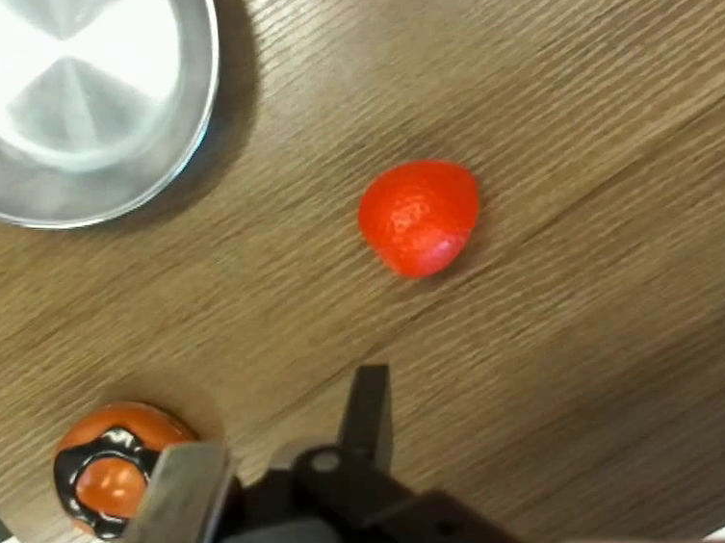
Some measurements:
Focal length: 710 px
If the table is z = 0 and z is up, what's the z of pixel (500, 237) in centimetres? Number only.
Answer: 0.0
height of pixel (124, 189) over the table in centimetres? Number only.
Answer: 1.5
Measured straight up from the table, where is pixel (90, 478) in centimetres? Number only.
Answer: 3.0
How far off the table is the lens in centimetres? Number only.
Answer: 28.9
